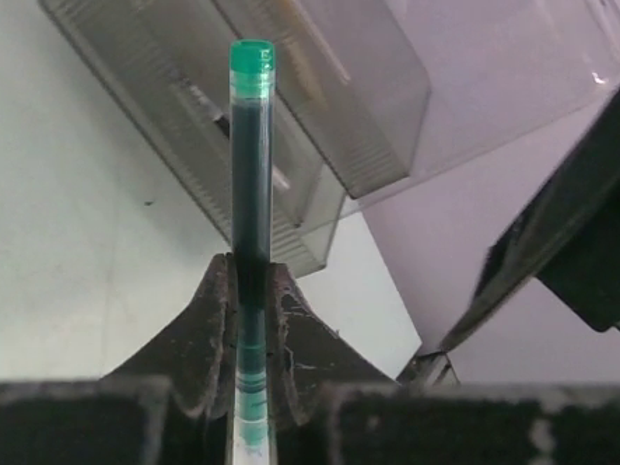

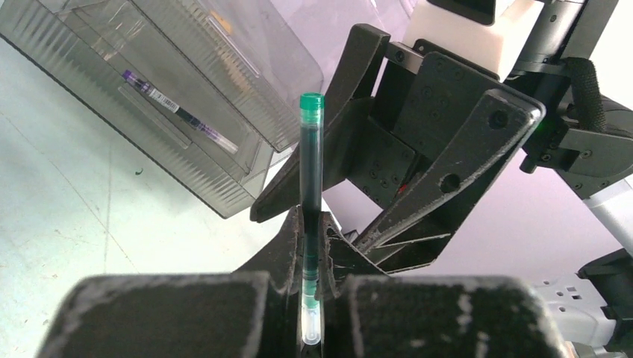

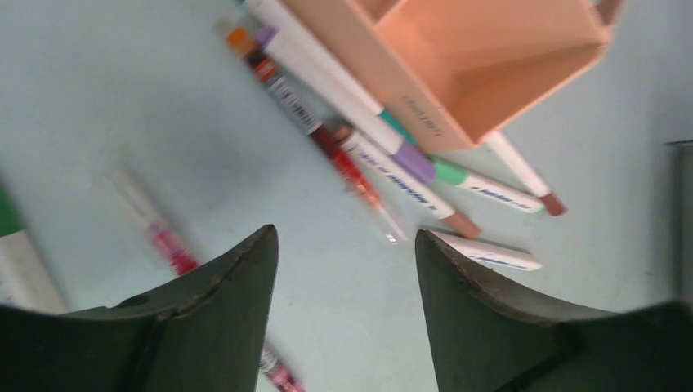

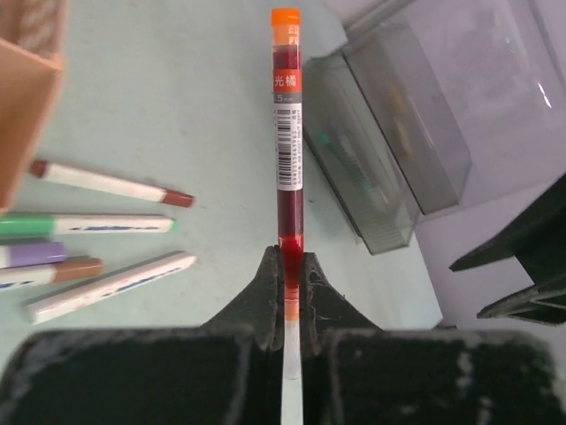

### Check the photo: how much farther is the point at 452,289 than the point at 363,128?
about 29.3 centimeters

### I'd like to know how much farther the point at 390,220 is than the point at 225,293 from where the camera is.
about 9.2 centimeters

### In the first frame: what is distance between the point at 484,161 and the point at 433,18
about 25.9 centimeters

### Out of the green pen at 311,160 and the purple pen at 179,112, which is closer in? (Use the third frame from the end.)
the green pen

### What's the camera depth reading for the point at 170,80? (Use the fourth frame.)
about 38.0 centimeters

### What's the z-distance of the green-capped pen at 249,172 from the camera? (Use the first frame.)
about 13.1 centimeters

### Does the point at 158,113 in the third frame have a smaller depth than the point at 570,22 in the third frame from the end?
yes

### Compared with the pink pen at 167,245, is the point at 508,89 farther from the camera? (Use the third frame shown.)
yes

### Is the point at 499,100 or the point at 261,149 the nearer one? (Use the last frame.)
the point at 261,149

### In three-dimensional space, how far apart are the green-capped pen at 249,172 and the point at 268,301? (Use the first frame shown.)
about 3.2 centimeters

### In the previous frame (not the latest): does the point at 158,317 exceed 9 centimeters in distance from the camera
no

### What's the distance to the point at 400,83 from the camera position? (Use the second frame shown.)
about 18.3 centimeters

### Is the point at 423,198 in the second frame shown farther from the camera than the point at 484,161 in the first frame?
no

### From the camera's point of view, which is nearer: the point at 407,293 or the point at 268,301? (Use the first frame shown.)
the point at 268,301

